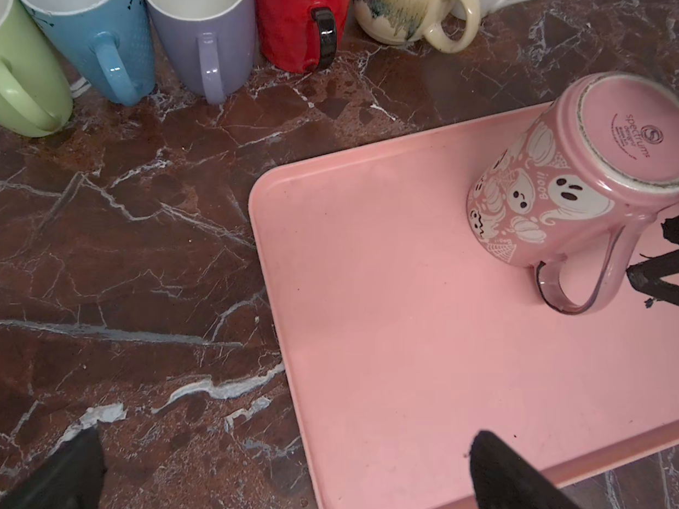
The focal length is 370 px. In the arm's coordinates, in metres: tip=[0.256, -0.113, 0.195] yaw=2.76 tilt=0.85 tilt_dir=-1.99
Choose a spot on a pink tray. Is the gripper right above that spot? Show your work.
Pink tray: at (392, 350)
Spot straight below the gripper: (281, 418)
Error right in the picture ≈ 0.086 m
Error up in the picture ≈ 0.044 m
Picture right, in the arm's axes = (cos(yaw), sin(yaw)) = (cos(2.76), sin(2.76)) = (-0.928, 0.372)
Picture up, in the arm's axes = (-sin(yaw), cos(yaw)) = (-0.372, -0.928)
Move = error right × picture right + error up × picture up = 0.086 × (-0.928, 0.372) + 0.044 × (-0.372, -0.928) = (-0.096, -0.009) m
New position = tip + move = (0.256, -0.113) + (-0.096, -0.009) = (0.160, -0.122) m
Distance to move = √((-0.096)² + (-0.009)²) = 0.096 m
Lined up (within 0.02 m)? 0.096 ≥ 0.02, so no
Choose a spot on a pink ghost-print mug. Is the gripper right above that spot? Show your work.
Pink ghost-print mug: at (564, 190)
Spot straight below the gripper: (281, 418)
Error right in the picture ≈ 0.171 m
Error up in the picture ≈ 0.120 m
Picture right, in the arm's axes = (cos(yaw), sin(yaw)) = (cos(2.76), sin(2.76)) = (-0.928, 0.372)
Picture up, in the arm's axes = (-sin(yaw), cos(yaw)) = (-0.372, -0.928)
Move = error right × picture right + error up × picture up = 0.171 × (-0.928, 0.372) + 0.120 × (-0.372, -0.928) = (-0.203, -0.048) m
New position = tip + move = (0.256, -0.113) + (-0.203, -0.048) = (0.053, -0.161) m
Distance to move = √((-0.203)² + (-0.048)²) = 0.209 m
Lined up (within 0.02 m)? 0.209 ≥ 0.02, so no
